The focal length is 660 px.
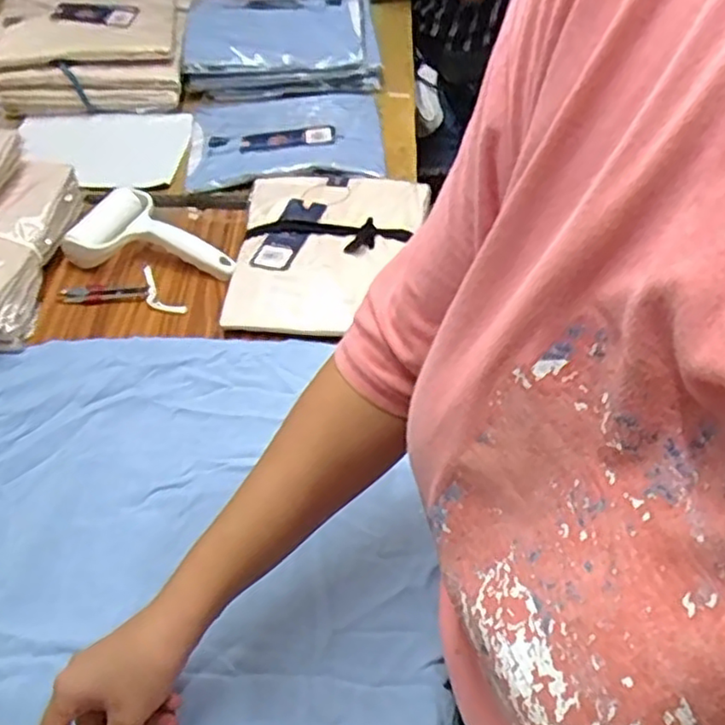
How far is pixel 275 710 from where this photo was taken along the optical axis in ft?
1.405

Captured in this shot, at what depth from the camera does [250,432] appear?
0.611m

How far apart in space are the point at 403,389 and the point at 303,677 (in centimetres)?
22.4

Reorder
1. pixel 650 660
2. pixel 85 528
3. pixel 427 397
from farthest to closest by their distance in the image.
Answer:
1. pixel 85 528
2. pixel 427 397
3. pixel 650 660

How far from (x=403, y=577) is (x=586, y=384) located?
0.326 m

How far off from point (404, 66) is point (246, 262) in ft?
1.951

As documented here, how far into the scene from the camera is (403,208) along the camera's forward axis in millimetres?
823

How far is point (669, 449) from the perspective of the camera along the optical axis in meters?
0.201

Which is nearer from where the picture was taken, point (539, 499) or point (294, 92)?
point (539, 499)

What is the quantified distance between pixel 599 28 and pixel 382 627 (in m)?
0.393

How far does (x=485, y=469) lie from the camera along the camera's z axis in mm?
254

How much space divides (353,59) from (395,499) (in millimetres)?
756

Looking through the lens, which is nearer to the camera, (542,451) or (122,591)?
(542,451)

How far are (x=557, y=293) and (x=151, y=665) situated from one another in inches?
12.13

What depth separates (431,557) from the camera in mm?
516

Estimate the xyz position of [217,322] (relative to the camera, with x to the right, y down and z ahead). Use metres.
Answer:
(-0.152, -0.039, 0.703)

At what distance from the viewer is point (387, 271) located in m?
0.409

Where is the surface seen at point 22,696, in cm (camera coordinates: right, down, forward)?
(-23.9, 23.4, 42.8)

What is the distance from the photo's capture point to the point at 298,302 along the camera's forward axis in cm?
72.4

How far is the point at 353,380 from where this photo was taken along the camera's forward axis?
401 millimetres

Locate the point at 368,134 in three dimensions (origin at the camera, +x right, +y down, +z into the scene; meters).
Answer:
(0.006, -0.296, 0.941)

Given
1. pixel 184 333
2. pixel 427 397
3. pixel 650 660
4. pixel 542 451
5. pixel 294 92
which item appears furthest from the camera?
pixel 294 92

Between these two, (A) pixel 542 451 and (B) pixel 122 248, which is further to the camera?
(B) pixel 122 248
